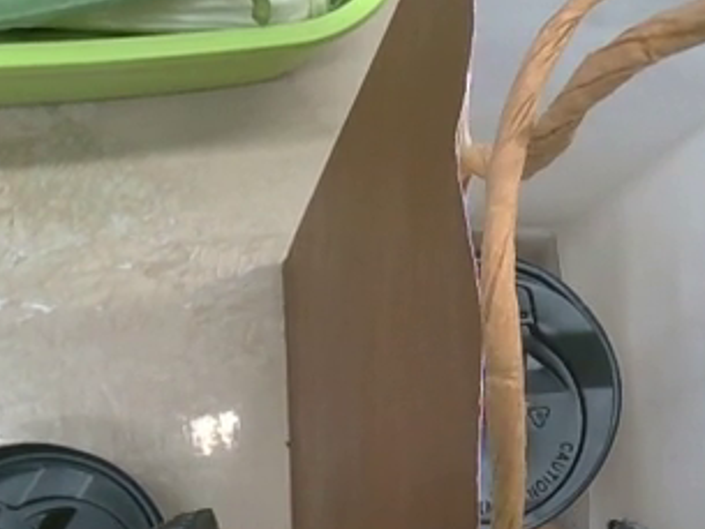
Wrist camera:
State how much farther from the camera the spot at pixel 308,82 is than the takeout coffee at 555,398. Roughly 177 mm
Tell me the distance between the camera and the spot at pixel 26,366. Roughly 383 mm
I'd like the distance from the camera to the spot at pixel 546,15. Roughly 227 mm
